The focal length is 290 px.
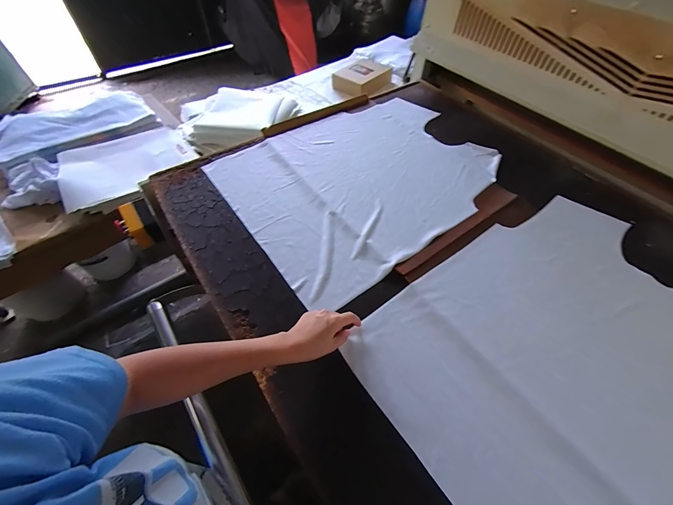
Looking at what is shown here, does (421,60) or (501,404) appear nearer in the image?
(501,404)

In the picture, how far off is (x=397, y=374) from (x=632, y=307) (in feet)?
1.688

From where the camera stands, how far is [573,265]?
2.119 ft

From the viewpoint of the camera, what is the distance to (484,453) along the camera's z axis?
0.434 metres

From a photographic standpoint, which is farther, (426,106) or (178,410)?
(426,106)

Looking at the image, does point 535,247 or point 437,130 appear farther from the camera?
point 437,130

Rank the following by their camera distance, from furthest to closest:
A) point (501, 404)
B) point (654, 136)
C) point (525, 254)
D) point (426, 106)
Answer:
point (426, 106), point (654, 136), point (525, 254), point (501, 404)

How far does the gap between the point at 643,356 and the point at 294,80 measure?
1899 millimetres

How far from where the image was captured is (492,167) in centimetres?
82.6

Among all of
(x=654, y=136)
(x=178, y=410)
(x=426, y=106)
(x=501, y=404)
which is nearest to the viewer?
(x=178, y=410)

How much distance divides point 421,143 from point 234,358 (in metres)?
0.793

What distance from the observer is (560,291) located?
0.603 m

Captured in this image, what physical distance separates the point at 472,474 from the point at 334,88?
66.13 inches

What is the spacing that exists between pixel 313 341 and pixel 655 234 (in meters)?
0.840

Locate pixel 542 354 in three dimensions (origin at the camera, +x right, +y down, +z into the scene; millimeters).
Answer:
(369, 182, 519)

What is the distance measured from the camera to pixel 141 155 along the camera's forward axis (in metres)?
1.116

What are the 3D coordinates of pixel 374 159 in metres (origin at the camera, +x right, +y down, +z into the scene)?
(0.109, -0.266, 0.833)

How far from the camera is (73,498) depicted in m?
0.164

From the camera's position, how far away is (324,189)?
29.65 inches

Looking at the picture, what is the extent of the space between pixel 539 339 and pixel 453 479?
286mm

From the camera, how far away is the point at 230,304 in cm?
56.1

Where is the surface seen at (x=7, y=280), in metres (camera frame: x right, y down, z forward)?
(-1.012, 0.085, 0.894)

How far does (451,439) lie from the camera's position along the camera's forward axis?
0.447m
